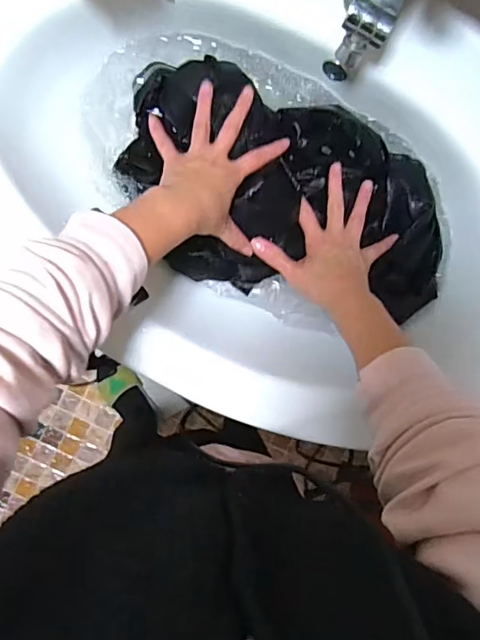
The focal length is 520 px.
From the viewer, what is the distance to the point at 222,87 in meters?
0.54

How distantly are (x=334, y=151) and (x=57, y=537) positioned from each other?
0.47m

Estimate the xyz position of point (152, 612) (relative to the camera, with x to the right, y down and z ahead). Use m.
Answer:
(-0.038, 0.126, 0.226)

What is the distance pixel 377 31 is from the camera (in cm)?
43.8

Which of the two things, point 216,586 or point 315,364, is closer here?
point 216,586

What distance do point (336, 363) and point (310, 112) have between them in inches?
10.93

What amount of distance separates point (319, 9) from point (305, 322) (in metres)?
0.41

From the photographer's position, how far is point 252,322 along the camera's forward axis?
1.946ft

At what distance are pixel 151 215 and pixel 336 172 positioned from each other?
0.26 m

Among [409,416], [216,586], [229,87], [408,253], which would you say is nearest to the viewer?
[216,586]

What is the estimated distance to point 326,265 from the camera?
53.6cm

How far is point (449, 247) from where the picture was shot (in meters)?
0.63

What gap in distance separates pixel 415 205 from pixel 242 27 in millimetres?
283

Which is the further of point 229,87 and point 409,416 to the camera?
point 229,87

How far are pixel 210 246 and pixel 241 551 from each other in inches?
13.78

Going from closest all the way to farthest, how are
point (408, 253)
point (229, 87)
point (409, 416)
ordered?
point (409, 416), point (229, 87), point (408, 253)

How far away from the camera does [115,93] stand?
60.1 centimetres

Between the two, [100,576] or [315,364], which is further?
[315,364]

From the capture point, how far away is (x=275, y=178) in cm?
56.6

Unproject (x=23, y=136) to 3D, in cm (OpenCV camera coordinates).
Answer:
(-22.6, -19.2, 53.5)

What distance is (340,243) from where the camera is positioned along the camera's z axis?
1.827 feet

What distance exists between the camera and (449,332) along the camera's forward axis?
65.1 cm

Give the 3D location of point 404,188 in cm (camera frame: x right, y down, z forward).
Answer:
(18.8, -15.0, 59.1)
